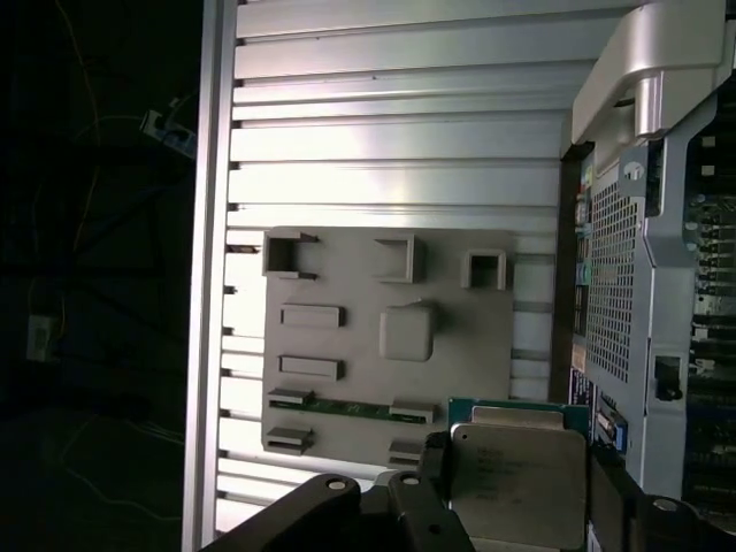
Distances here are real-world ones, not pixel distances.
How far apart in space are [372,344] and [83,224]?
139.1 cm

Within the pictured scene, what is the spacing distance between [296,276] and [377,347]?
9.4 centimetres

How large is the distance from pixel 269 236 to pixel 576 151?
0.246 metres

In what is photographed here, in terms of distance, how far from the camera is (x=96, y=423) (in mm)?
1446

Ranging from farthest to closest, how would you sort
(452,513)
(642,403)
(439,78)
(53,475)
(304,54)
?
(53,475) > (304,54) > (439,78) > (642,403) > (452,513)

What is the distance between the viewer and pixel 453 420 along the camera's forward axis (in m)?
0.163

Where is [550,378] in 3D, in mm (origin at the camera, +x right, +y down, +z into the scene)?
(144, 74, 355)

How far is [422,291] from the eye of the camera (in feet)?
1.273

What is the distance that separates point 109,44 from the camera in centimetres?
140.1

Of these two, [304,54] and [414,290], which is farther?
[304,54]

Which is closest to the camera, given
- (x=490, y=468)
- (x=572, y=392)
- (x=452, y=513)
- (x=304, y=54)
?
(x=452, y=513)

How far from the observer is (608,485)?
132 millimetres

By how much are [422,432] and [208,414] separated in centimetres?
20.9

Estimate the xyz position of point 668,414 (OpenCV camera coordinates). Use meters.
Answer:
(0.135, 0.058, 0.201)

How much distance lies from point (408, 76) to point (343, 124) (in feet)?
0.232

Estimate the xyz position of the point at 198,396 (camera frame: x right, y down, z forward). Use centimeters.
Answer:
(-16.4, 10.9, 44.4)

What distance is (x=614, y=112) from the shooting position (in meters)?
0.259

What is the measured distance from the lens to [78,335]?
1451mm

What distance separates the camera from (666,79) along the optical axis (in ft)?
0.665

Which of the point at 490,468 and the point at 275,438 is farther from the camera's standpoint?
the point at 275,438

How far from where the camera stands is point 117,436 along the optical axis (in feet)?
4.689

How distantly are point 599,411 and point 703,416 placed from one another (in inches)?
3.76

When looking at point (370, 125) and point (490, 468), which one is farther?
point (370, 125)
